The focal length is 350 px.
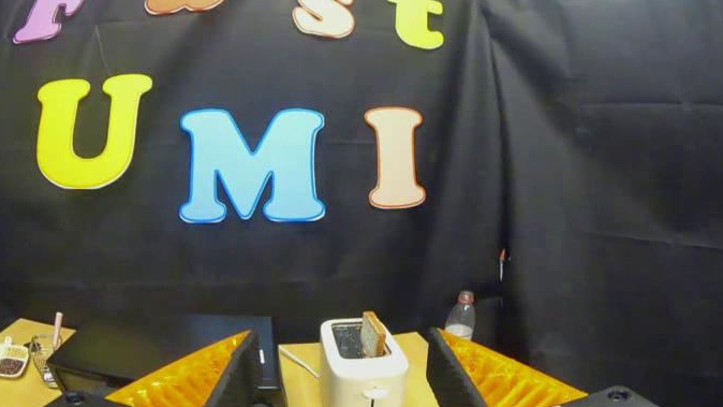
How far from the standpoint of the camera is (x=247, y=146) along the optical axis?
0.849 meters

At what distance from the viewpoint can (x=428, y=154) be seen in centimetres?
104.8

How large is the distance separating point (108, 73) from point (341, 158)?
703 millimetres

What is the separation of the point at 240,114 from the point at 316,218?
373mm

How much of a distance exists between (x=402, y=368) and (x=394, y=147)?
71.9cm

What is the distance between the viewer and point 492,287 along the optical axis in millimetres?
1086

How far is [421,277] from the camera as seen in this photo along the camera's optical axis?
1.064 metres

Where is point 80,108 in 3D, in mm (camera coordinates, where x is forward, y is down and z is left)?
(658, -279, 716)

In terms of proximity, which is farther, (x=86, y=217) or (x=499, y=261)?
(x=499, y=261)

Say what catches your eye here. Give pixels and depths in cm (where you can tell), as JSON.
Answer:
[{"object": "small clear bottle", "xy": [460, 317]}, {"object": "black toaster oven", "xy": [168, 354]}, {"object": "white pop-up toaster", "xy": [359, 387], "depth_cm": 45.0}, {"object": "small divided dish", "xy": [0, 359]}]

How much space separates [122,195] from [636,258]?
4.288 ft

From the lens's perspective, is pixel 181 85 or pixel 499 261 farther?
pixel 499 261

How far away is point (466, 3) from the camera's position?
109.5cm

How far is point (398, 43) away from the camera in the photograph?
3.312 ft

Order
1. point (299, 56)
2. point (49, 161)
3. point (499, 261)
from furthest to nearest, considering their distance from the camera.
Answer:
point (499, 261) > point (299, 56) > point (49, 161)

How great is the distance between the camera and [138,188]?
0.743m

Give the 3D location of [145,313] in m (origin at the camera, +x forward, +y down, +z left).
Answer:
(0.747, 0.328, 0.557)

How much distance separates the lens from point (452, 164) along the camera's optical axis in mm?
1042
